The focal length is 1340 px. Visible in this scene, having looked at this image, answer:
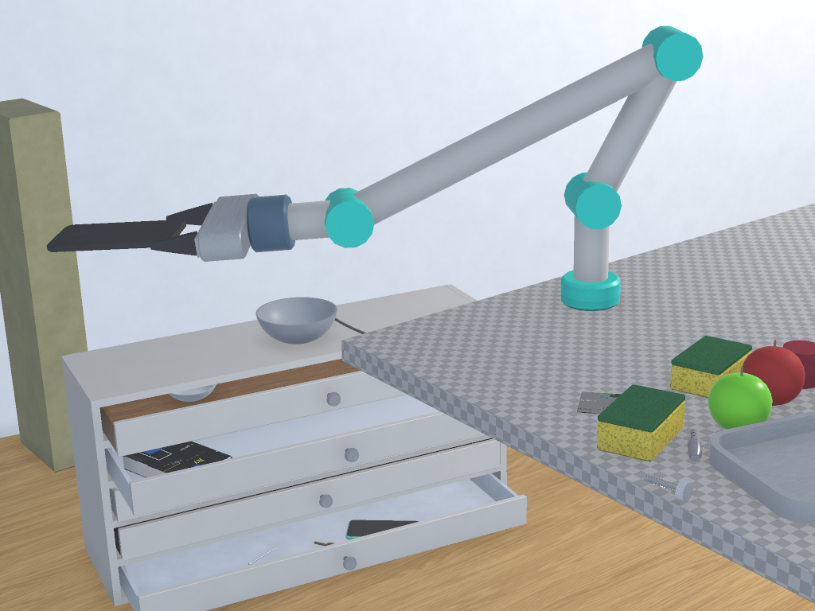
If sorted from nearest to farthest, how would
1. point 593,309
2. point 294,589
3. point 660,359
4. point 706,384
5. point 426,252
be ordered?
point 706,384, point 660,359, point 593,309, point 294,589, point 426,252

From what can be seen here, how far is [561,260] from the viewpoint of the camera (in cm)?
390.7

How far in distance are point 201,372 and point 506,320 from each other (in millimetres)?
1008

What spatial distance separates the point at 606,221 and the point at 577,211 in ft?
0.13

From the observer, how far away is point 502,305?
175.6cm

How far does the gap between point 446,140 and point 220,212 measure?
6.657 ft

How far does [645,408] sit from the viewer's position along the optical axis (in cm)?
135.1

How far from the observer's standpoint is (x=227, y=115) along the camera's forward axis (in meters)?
3.33

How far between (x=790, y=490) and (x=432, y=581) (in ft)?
4.84

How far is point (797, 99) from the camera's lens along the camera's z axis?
411.1 centimetres

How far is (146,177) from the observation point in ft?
10.80

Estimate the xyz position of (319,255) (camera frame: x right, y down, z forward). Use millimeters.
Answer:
(-233, -132, 3561)

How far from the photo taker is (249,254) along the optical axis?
3.47 metres

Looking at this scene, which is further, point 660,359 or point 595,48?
point 595,48

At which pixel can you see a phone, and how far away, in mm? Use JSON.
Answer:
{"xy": [114, 235], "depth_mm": 1652}

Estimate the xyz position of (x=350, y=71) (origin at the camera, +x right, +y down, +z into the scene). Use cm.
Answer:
(-14.6, -60.0, 344.1)

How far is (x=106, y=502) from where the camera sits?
2.52 meters

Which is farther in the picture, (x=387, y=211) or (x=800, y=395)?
(x=387, y=211)

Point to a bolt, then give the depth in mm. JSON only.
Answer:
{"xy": [680, 488], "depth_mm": 1239}
